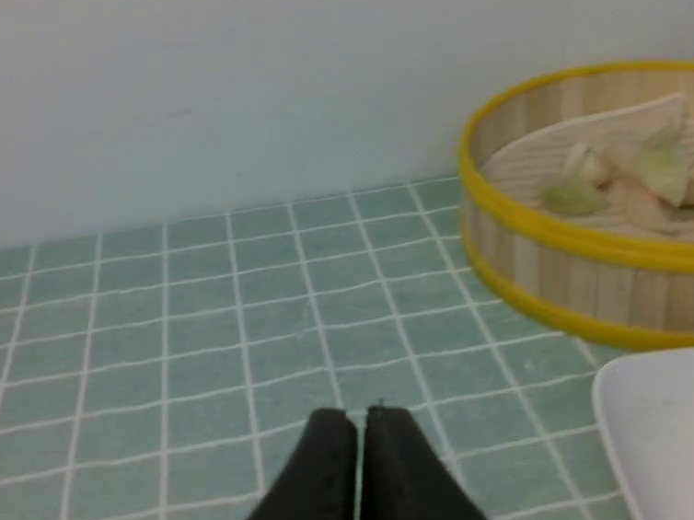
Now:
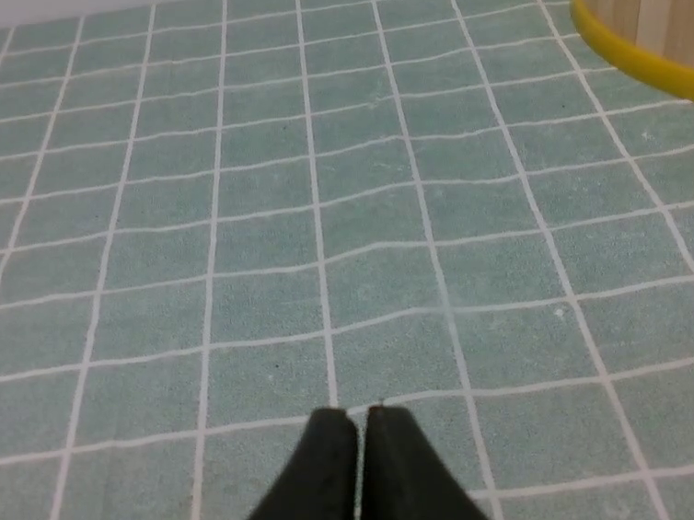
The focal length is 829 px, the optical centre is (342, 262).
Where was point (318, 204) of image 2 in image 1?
[257, 435]
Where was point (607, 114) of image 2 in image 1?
[497, 345]
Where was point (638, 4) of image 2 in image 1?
[515, 255]
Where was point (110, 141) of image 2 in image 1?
[65, 373]
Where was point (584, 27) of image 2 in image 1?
[474, 263]
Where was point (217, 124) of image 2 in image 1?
[163, 354]
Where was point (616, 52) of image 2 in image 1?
[501, 289]
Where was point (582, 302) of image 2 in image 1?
out of view
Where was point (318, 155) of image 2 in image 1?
[255, 385]
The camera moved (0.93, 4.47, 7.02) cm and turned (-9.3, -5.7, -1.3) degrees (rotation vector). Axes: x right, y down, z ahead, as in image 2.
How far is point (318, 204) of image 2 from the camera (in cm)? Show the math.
Same point in image 1: (257, 435)
Lens distortion: small
With the camera's turn undone = (257, 435) rotated by (9.3, 5.7, 1.3) degrees = (339, 296)
Shift in y = 296 - 204 = 92 px
Pixels from centre = 296 - 262 = 34 px
Depth = (focal length * move down - pixels from centre * move ahead) / shift = (829 * 4.47 - 34 * 7.02) / 92 = (3705.63 - 238.68) / 92 = 3466.95 / 92 = 37.7 cm
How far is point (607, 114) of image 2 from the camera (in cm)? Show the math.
Same point in image 1: (497, 345)
Lens distortion: small
With the camera's turn undone = (497, 345) rotated by (9.3, 5.7, 1.3) degrees = (583, 215)
Shift in y = 215 - 114 = 101 px
Pixels from centre = 215 - 262 = -47 px
Depth = (focal length * move down - pixels from centre * move ahead) / shift = (829 * 4.47 - (-47) * 7.02) / 101 = (3705.63 - (-329.94)) / 101 = 4035.57 / 101 = 40.0 cm
